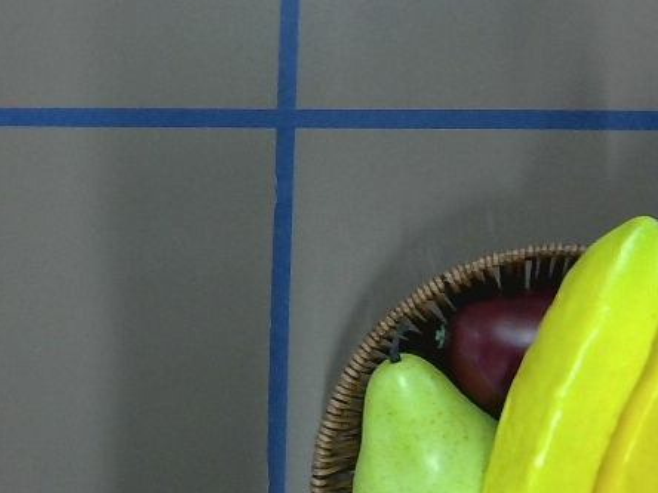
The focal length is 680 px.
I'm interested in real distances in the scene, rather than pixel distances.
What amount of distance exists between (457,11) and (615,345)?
7.72 inches

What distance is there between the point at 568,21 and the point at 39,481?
375 millimetres

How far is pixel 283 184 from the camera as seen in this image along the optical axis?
1.196 feet

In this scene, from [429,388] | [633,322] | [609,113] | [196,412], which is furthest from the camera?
[196,412]

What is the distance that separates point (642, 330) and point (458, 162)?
142 millimetres

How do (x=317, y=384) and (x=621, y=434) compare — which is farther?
(x=317, y=384)

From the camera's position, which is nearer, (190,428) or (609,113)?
(609,113)

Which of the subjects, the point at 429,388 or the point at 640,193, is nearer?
the point at 429,388

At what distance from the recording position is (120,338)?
375mm

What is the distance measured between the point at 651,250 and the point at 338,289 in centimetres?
16.6

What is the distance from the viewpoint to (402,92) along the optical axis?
0.357 metres

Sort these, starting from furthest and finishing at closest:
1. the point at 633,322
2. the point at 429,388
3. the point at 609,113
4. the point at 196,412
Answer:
the point at 196,412 > the point at 609,113 > the point at 429,388 > the point at 633,322

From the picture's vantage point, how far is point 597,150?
350 millimetres

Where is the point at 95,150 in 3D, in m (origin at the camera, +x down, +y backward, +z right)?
(-0.052, -0.372, -0.126)

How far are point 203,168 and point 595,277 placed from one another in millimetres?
211

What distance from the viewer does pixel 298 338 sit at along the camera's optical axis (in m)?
0.367

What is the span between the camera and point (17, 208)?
1.237ft

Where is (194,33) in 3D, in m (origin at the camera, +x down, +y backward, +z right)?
(-0.115, -0.365, -0.072)

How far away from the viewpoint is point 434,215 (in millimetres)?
358

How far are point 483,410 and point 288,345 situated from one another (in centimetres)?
11.1

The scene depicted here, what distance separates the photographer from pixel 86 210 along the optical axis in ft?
1.227

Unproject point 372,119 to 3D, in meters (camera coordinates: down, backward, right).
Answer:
(-0.068, -0.359, 0.023)

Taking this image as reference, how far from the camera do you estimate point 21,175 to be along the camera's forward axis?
37.6cm
